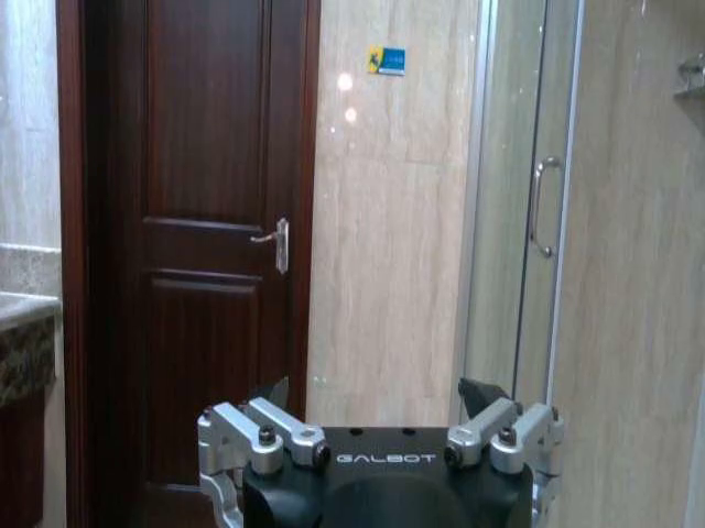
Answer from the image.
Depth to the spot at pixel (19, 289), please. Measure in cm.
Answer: ~118.0 centimetres
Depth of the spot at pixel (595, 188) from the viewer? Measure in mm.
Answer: ~1240 millimetres
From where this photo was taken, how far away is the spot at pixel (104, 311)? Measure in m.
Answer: ~1.286 metres
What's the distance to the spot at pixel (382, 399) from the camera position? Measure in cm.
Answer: ~125.3 centimetres
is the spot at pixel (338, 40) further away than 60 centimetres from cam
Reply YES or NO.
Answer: YES
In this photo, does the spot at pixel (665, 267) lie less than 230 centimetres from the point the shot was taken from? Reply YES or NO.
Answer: YES
